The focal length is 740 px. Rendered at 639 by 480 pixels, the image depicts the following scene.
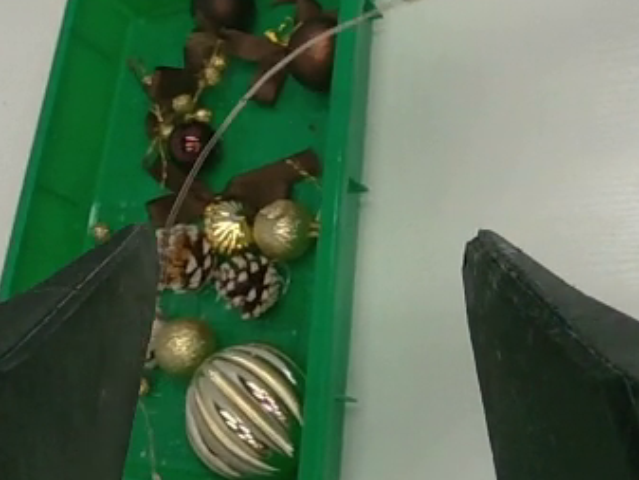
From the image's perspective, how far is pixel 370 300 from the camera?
45.0 cm

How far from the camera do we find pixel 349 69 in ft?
1.429

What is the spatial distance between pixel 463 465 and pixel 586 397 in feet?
1.119

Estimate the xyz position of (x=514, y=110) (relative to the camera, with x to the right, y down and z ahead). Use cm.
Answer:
(11.8, -7.8, 44.3)

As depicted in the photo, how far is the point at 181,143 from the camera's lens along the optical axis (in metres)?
0.502

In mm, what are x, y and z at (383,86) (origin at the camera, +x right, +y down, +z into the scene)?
(43, -102, 486)

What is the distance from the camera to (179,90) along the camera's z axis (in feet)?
1.665

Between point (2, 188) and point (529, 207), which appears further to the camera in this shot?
point (2, 188)

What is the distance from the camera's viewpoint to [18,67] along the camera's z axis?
653mm

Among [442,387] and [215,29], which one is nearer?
[442,387]

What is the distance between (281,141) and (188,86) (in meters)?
0.078

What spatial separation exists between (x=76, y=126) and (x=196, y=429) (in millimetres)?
265

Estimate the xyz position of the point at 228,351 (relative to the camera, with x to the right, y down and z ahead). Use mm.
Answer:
(-49, 59, 407)

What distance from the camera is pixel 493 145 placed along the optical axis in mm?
443

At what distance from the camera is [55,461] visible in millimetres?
91

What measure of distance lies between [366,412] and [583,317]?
346mm

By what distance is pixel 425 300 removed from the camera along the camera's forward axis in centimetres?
43.6

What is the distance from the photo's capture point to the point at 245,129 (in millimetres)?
518

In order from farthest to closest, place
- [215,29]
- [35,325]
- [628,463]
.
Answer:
[215,29] > [35,325] > [628,463]

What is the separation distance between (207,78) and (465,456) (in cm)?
29.3

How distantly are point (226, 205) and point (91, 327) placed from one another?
377mm

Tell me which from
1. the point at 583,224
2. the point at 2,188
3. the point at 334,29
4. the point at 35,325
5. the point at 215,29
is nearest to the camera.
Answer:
the point at 35,325

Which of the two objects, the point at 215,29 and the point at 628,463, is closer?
the point at 628,463
